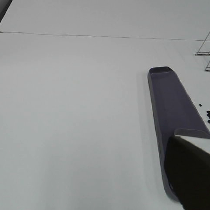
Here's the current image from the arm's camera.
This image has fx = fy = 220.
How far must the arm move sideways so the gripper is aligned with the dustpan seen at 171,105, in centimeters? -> Approximately 20.7cm to the right.
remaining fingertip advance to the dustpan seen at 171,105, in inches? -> That'd be 13.0in.
